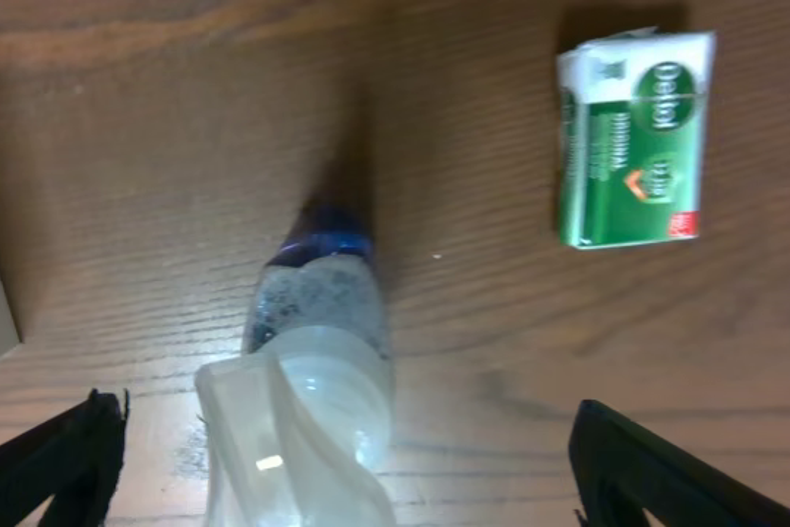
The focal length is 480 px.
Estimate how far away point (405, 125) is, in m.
0.223
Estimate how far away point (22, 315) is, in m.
0.246
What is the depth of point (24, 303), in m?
0.244
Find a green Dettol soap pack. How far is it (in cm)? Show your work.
Location: (634, 78)
Edge pixels: (637, 31), (637, 243)
Size in the image = 243 − 31 = 212 px
Physical size ≈ 8.8 cm
Distance = focal length × physical size ÷ size in the image = 480 × 8.8 ÷ 212 = 19.9 cm
